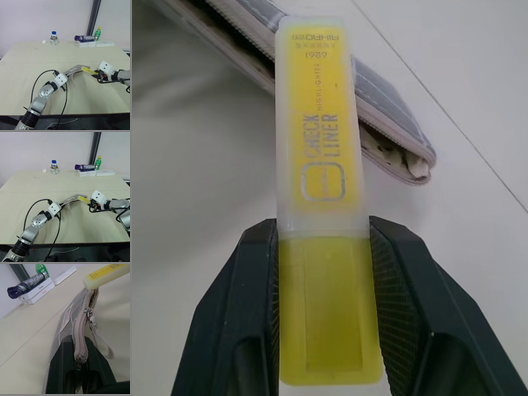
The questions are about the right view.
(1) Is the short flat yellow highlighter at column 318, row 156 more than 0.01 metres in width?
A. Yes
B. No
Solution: A. Yes
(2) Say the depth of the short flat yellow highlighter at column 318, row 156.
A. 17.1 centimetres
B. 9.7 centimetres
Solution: B. 9.7 centimetres
